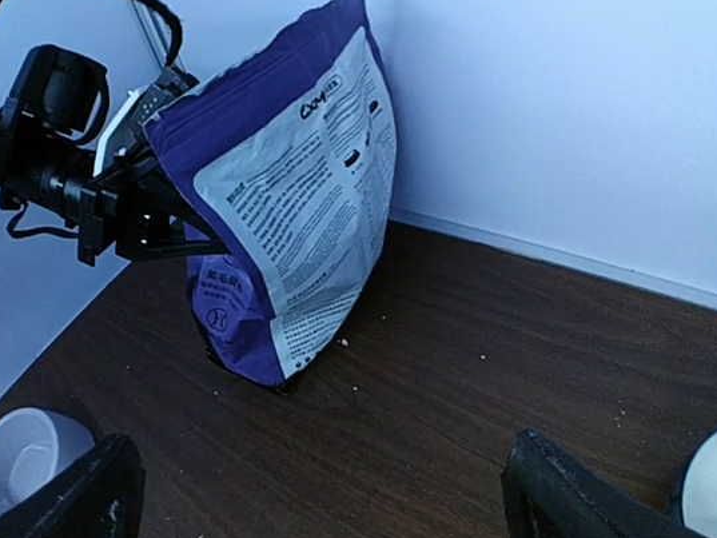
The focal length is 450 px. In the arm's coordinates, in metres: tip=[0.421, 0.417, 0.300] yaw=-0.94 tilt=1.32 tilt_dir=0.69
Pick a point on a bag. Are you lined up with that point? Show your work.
Bag: pixel (279, 147)
Spot straight below the gripper: below the picture
Offset right in the picture ≈ -0.038 m
Offset up in the picture ≈ 0.232 m
Picture right, in the arm's axes = (cos(yaw), sin(yaw)) = (cos(-0.94), sin(-0.94)) = (0.590, -0.808)
Picture up, in the arm's axes = (-sin(yaw), cos(yaw)) = (0.808, 0.590)
Move = offset right × picture right + offset up × picture up = -0.038 × (0.590, -0.808) + 0.232 × (0.808, 0.590) = (0.165, 0.168) m
Goal = tip + move = (0.421, 0.417) + (0.165, 0.168) = (0.586, 0.585) m
Length of the move = √(0.165² + 0.168²) = 0.235 m
Lined up (within 0.02 m)? 0.235 ≥ 0.02, so no
